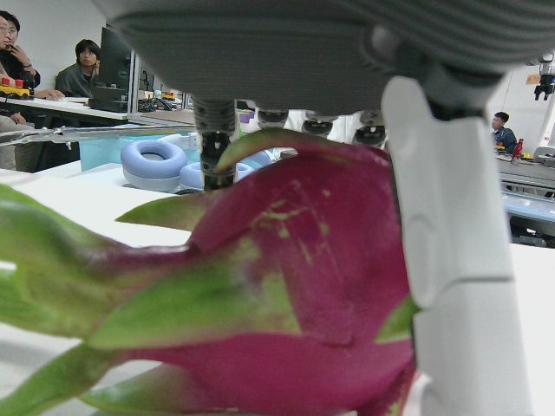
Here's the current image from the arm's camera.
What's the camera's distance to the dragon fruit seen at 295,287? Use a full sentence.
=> In this image, the depth of the dragon fruit seen at 295,287 is roughly 10.4 cm.
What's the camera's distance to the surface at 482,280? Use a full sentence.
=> In this image, the depth of the surface at 482,280 is roughly 6.4 cm.
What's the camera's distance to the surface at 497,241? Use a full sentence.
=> In this image, the depth of the surface at 497,241 is roughly 6.6 cm.
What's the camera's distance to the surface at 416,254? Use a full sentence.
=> In this image, the depth of the surface at 416,254 is roughly 7.2 cm.
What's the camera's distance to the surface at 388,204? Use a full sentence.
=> In this image, the depth of the surface at 388,204 is roughly 10.9 cm.
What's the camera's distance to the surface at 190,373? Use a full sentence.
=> In this image, the depth of the surface at 190,373 is roughly 12.7 cm.
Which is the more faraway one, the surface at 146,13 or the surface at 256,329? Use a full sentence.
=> Between the surface at 146,13 and the surface at 256,329, the object deeper in the scene is the surface at 256,329.
